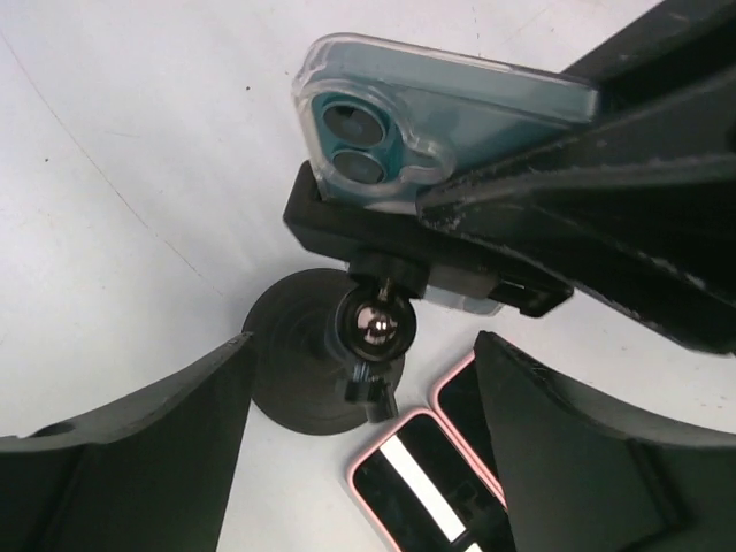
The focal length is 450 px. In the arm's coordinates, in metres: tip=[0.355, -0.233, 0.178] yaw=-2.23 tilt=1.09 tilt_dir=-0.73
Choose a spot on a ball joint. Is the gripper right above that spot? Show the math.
Ball joint: pixel (378, 323)
Spot straight below the gripper: (365, 333)
Error right in the picture: about 0.005 m
Error up in the picture: about 0.004 m
Picture right, in the arm's axes = (cos(yaw), sin(yaw)) = (cos(-2.23), sin(-2.23)) = (-0.612, -0.790)
Picture up, in the arm's axes = (-sin(yaw), cos(yaw)) = (0.790, -0.612)
Move = error right * picture right + error up * picture up = 0.005 * (-0.612, -0.790) + 0.004 * (0.790, -0.612) = (0.000, -0.006) m
Target = tip + move = (0.355, -0.233) + (0.000, -0.006) = (0.355, -0.239) m
Length of the move = sqrt(0.000^2 + (-0.006)^2) = 0.006 m
Lined up (within 0.02 m)? 0.006 < 0.02, so yes
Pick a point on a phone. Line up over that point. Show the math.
Phone: pixel (483, 97)
Spot straight below the gripper: (365, 333)
Error right in the picture: about 0.016 m
Error up in the picture: about 0.043 m
Picture right, in the arm's axes = (cos(yaw), sin(yaw)) = (cos(-2.23), sin(-2.23)) = (-0.612, -0.790)
Picture up, in the arm's axes = (-sin(yaw), cos(yaw)) = (0.790, -0.612)
Move = error right * picture right + error up * picture up = 0.016 * (-0.612, -0.790) + 0.043 * (0.790, -0.612) = (0.024, -0.039) m
Target = tip + move = (0.355, -0.233) + (0.024, -0.039) = (0.379, -0.272) m
Length of the move = sqrt(0.024^2 + (-0.039)^2) = 0.046 m
Lined up before moving (within 0.02 m)? 0.046 >= 0.02, so no
